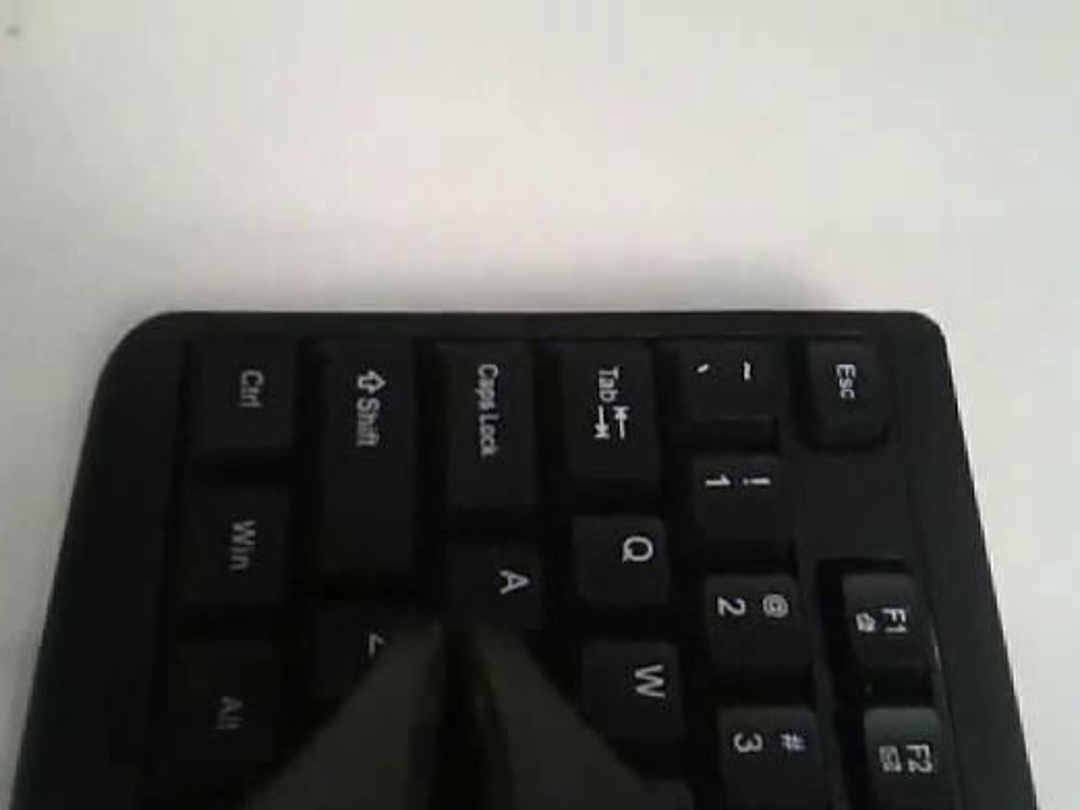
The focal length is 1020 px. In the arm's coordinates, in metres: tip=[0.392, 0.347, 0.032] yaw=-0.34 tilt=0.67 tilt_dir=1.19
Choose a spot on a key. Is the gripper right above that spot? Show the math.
Key: at (370, 450)
Spot straight below the gripper: (434, 751)
Gap right in the image ≈ -0.011 m
Gap up in the image ≈ 0.044 m
Image right, in the arm's axes = (cos(yaw), sin(yaw)) = (cos(-0.34), sin(-0.34)) = (0.943, -0.333)
Image up, in the arm's axes = (-sin(yaw), cos(yaw)) = (0.333, 0.943)
Move = gap right × image right + gap up × image up = -0.011 × (0.943, -0.333) + 0.044 × (0.333, 0.943) = (0.004, 0.045) m
Target = tip + move = (0.392, 0.347) + (0.004, 0.045) = (0.396, 0.392) m
Length of the move = √(0.004² + 0.045²) = 0.045 m
Lined up (within 0.02 m)? 0.045 ≥ 0.02, so no
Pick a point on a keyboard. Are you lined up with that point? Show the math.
Keyboard: at (716, 508)
Spot straight below the gripper: (434, 751)
Gap right in the image ≈ 0.041 m
Gap up in the image ≈ 0.036 m
Image right, in the arm's axes = (cos(yaw), sin(yaw)) = (cos(-0.34), sin(-0.34)) = (0.943, -0.333)
Image up, in the arm's axes = (-sin(yaw), cos(yaw)) = (0.333, 0.943)
Move = gap right × image right + gap up × image up = 0.041 × (0.943, -0.333) + 0.036 × (0.333, 0.943) = (0.051, 0.020) m
Target = tip + move = (0.392, 0.347) + (0.051, 0.020) = (0.443, 0.367) m
Length of the move = √(0.051² + 0.020²) = 0.055 m
Lined up (within 0.02 m)? 0.055 ≥ 0.02, so no
